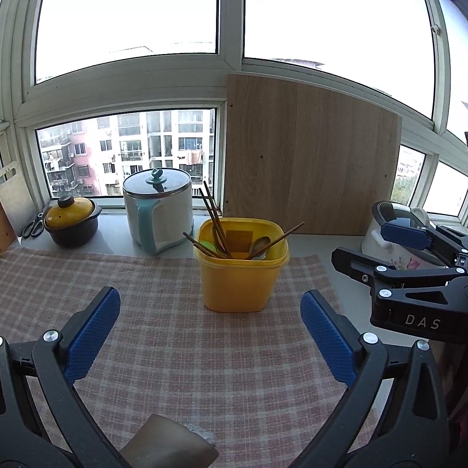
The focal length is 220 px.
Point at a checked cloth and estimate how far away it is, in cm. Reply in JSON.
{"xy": [143, 324], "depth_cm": 35.8}
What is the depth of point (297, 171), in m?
0.526
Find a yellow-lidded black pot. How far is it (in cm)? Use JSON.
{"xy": [72, 225], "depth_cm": 47.8}
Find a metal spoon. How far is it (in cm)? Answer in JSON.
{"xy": [259, 245], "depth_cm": 39.7}
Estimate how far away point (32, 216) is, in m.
0.621
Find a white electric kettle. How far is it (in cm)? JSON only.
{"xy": [159, 211], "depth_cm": 46.3}
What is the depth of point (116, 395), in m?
0.241
